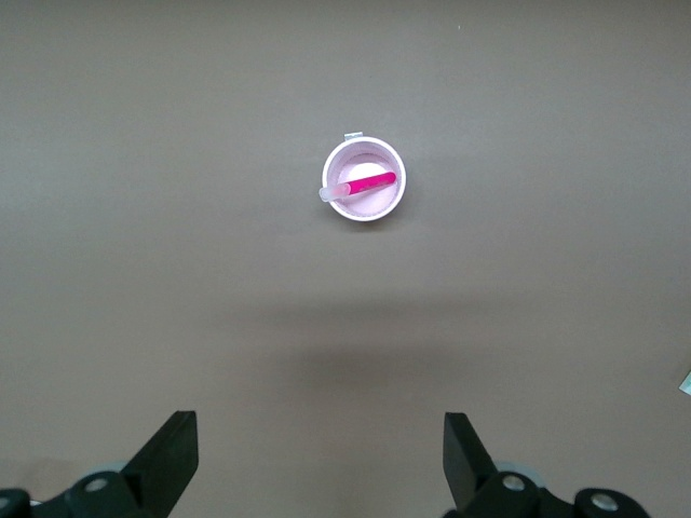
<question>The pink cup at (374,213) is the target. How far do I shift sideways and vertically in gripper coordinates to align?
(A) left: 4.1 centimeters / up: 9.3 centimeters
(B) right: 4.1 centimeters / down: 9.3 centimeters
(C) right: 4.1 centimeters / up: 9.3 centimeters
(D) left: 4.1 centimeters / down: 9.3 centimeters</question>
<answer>C</answer>
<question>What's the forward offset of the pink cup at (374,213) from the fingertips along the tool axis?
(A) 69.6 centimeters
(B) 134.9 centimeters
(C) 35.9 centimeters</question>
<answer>C</answer>
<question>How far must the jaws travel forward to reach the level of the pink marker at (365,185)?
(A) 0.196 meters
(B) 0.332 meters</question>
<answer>B</answer>
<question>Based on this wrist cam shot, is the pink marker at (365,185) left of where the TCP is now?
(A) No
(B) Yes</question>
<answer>A</answer>
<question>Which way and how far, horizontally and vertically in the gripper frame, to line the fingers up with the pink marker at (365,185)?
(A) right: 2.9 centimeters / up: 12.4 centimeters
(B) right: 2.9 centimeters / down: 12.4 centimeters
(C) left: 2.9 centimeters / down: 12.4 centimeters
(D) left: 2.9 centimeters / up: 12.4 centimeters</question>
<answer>A</answer>
